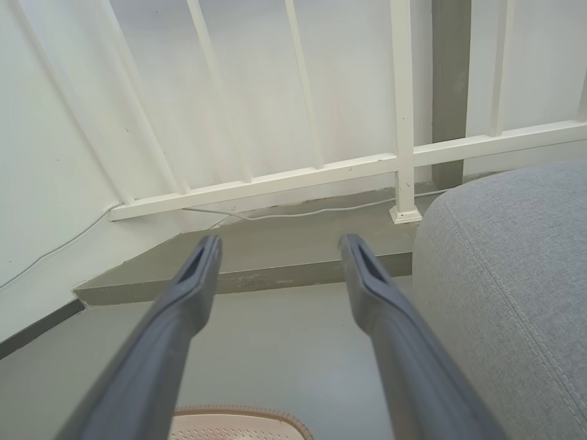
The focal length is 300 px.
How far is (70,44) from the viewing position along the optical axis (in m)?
0.689

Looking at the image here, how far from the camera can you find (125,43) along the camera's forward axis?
0.633m

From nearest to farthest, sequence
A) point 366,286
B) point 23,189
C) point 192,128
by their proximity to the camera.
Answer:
point 366,286 < point 23,189 < point 192,128

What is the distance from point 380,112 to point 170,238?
2.598ft

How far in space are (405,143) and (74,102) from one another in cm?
83.1

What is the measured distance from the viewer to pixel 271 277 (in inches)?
30.48

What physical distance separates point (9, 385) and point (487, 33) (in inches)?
58.69

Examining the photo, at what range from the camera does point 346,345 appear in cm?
61.6

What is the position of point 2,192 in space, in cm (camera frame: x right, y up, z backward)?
(-73.7, 7.1, -68.5)

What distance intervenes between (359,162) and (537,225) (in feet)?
1.510

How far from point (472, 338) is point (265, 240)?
63.3 centimetres

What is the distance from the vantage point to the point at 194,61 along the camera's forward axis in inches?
33.52

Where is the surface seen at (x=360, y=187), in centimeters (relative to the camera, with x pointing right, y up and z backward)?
(22.0, 10.6, -100.8)

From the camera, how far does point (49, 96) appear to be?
695 mm

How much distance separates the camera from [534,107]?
709 mm

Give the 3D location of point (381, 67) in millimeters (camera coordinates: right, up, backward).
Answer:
(240, 415, -827)

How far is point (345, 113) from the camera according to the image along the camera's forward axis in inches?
35.66

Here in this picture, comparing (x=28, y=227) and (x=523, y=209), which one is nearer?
(x=523, y=209)

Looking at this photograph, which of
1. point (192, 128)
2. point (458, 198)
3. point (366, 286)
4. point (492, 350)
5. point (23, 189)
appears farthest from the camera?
point (192, 128)

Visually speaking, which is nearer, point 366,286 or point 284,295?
point 366,286

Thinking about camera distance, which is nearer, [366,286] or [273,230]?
[366,286]

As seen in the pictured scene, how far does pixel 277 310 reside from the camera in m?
0.729

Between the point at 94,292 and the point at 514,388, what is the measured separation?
1006 millimetres
